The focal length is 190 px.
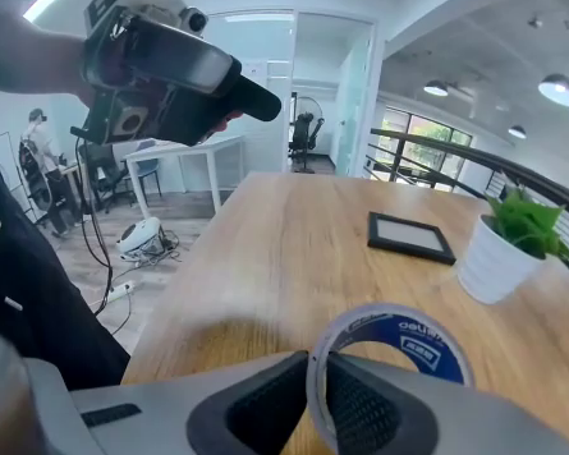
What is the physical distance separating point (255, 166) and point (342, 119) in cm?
183.4

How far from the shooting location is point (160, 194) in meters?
2.92

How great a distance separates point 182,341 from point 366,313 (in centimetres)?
16.9

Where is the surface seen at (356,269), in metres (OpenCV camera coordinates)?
(0.095, 0.054, 0.241)

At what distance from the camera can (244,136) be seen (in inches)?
99.05

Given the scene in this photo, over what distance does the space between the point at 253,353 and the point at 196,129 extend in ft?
0.69

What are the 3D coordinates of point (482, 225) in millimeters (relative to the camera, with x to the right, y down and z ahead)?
(242, -13, 167)

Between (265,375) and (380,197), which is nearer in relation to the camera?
(265,375)

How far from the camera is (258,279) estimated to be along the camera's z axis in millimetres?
230

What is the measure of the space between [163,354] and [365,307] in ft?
0.60

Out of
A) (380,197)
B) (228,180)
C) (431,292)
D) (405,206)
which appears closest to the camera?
(431,292)

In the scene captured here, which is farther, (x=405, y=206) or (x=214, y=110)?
(x=405, y=206)

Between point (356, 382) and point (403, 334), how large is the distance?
0.06 metres

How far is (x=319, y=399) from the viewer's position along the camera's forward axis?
3.03 inches

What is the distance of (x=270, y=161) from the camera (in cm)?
267.2

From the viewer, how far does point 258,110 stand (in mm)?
161

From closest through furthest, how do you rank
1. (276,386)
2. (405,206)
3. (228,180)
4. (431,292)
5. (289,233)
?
1. (276,386)
2. (431,292)
3. (289,233)
4. (405,206)
5. (228,180)

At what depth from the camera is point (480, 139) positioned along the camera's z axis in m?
3.52

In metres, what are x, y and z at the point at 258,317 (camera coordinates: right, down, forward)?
(-0.028, 0.089, 0.182)

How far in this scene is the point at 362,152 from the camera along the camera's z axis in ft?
8.35

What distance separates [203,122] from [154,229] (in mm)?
1708

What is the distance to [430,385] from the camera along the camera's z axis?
4.7 cm
